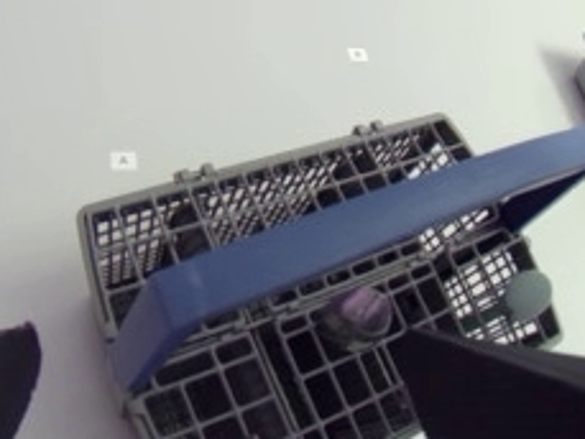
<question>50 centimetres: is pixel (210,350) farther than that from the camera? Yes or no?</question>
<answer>No</answer>
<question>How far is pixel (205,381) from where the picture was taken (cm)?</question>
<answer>22.7 centimetres</answer>
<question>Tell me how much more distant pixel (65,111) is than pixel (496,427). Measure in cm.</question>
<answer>31.3 centimetres</answer>
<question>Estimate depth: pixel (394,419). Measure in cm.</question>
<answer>25.0 centimetres</answer>
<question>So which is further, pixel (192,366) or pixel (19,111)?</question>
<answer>Pixel (19,111)</answer>
